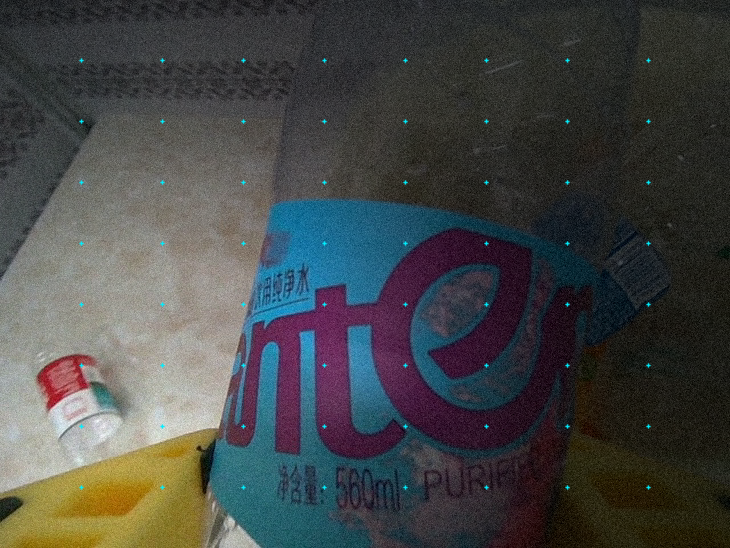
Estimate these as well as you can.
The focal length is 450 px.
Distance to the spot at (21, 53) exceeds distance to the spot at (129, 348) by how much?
roughly 0.124 metres
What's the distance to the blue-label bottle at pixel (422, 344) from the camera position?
roughly 0.057 metres
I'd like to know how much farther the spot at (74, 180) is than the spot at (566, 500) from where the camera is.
roughly 0.676 metres
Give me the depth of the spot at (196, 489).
roughly 0.074 metres
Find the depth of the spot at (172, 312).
roughly 0.586 metres
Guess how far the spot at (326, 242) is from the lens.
roughly 0.064 metres
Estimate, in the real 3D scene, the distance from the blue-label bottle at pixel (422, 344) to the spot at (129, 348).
roughly 0.611 metres
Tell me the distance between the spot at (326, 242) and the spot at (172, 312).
roughly 0.579 metres
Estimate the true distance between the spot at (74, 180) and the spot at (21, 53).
roughly 0.204 metres
